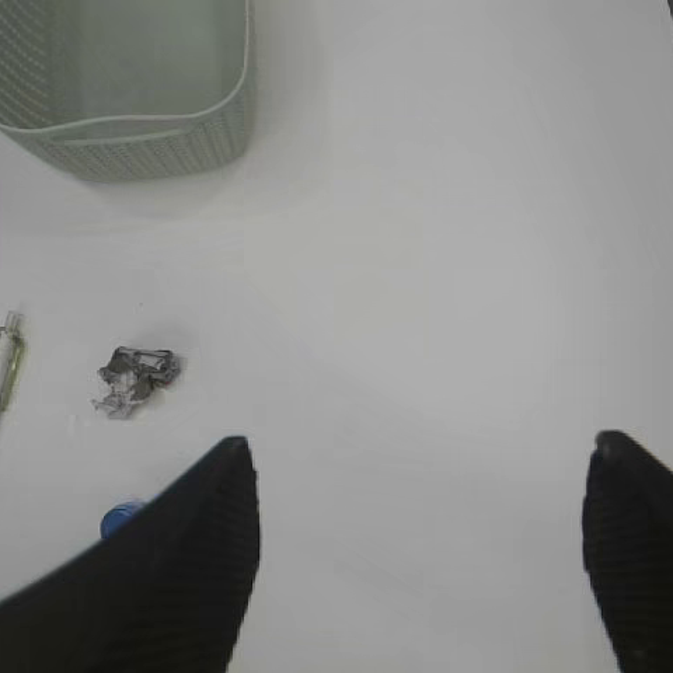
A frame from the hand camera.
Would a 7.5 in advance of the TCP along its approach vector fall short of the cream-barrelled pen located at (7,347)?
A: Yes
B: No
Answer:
A
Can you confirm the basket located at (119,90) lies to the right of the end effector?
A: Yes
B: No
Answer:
B
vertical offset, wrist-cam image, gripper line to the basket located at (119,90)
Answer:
up 0.5 in
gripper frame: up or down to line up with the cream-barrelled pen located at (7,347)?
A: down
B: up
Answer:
A
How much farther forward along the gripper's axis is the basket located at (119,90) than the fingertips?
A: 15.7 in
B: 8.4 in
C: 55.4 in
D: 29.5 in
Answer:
A
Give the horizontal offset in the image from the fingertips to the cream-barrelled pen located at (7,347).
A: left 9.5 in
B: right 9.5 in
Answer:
A
